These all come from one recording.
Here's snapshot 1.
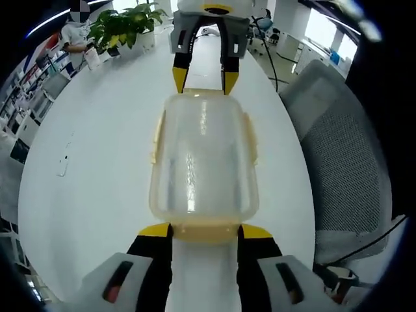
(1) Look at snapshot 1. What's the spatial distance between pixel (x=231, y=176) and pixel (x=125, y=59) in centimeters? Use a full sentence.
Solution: Pixel (x=231, y=176) and pixel (x=125, y=59) sit about 72.6cm from each other.
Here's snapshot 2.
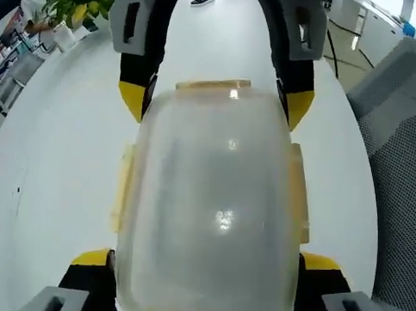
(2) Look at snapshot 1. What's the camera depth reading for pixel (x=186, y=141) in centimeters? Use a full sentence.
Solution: The camera is separated from pixel (x=186, y=141) by 18.4cm.
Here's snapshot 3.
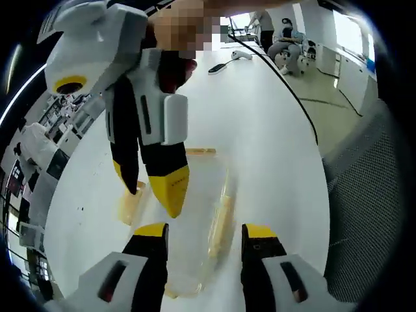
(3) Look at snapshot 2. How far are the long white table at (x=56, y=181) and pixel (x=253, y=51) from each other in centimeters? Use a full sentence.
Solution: The straight-line distance between the long white table at (x=56, y=181) and pixel (x=253, y=51) is 38.9cm.
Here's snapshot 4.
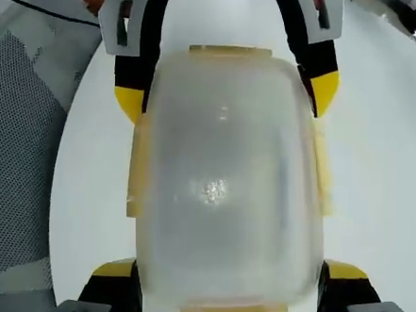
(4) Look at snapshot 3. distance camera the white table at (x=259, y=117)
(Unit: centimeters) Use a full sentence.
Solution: From where the picture was taken, the white table at (x=259, y=117) is about 28.9cm away.
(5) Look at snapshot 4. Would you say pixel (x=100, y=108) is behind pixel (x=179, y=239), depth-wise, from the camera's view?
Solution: yes
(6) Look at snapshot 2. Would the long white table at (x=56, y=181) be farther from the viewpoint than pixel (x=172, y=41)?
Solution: no
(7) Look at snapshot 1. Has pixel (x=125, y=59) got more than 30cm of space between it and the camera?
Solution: yes
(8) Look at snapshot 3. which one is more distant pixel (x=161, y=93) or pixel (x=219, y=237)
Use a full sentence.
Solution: Comparing pixel (x=219, y=237) and pixel (x=161, y=93), the more distant object is pixel (x=219, y=237).
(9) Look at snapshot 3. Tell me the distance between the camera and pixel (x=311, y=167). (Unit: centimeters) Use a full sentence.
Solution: Pixel (x=311, y=167) sits 19.1cm from the camera.
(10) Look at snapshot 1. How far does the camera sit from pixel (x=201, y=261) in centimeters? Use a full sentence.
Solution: From the lens, pixel (x=201, y=261) is about 16.3cm away.
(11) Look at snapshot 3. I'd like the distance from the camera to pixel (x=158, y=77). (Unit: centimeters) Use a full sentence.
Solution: Along the camera's viewing axis, pixel (x=158, y=77) is 7.0cm out.
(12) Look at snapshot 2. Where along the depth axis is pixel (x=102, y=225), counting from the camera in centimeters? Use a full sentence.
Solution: The camera is separated from pixel (x=102, y=225) by 16.9cm.
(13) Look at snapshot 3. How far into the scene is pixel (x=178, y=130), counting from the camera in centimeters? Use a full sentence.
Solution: Relative to the camera, pixel (x=178, y=130) sits at a depth of 8.7cm.
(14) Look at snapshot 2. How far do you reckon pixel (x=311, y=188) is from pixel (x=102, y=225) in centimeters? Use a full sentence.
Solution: From pixel (x=311, y=188) to pixel (x=102, y=225) it is 22.8cm.
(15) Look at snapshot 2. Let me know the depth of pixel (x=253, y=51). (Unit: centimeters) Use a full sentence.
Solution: The camera's distance to pixel (x=253, y=51) comes out to 27.9cm.
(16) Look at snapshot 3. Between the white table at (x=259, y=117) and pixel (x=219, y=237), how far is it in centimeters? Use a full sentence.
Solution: The real-world distance between pixel (x=219, y=237) and the white table at (x=259, y=117) is approximately 26.1cm.
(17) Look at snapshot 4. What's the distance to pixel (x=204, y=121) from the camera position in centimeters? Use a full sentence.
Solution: Measured from the camera, pixel (x=204, y=121) is 12.7cm away.
